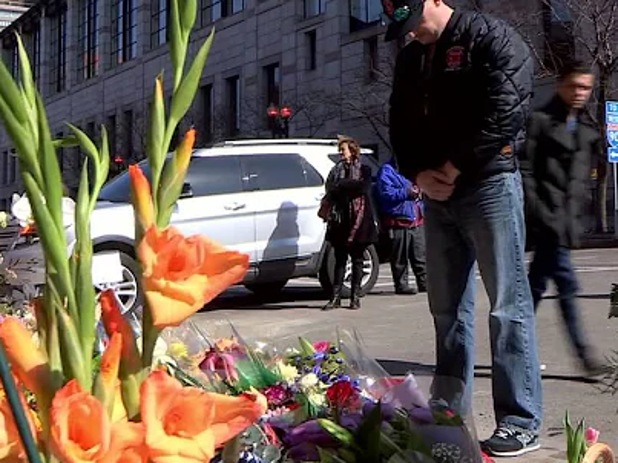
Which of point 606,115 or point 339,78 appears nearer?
point 606,115

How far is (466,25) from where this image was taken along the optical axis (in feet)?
10.5

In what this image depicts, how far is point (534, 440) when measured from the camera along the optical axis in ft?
10.3

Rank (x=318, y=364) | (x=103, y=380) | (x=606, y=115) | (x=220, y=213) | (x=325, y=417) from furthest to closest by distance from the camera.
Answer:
(x=606, y=115) → (x=220, y=213) → (x=318, y=364) → (x=325, y=417) → (x=103, y=380)

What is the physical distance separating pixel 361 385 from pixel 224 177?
719cm

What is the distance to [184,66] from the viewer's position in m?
0.72

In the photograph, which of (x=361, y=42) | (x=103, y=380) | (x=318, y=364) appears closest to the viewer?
(x=103, y=380)

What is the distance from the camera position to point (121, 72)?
45882 millimetres

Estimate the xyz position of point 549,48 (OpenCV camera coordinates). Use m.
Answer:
(6.34, -4.85, 22.87)

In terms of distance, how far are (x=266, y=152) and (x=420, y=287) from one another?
2279 mm

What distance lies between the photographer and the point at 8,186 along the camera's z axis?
57.7 metres

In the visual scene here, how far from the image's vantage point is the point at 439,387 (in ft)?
6.58

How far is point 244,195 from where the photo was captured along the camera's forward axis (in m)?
8.93

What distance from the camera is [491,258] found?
10.2 feet

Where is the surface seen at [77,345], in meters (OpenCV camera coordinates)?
(-0.19, 0.09, 0.68)

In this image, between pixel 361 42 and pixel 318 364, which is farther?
pixel 361 42

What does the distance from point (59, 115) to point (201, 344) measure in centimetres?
5211

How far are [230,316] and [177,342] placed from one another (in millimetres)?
5918

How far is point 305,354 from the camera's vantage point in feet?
7.02

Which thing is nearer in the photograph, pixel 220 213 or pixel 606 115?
pixel 220 213

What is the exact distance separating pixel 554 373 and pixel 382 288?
559 cm

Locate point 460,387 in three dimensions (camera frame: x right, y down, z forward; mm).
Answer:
(347, 358, 1984)

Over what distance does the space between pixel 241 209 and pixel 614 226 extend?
50.8 ft
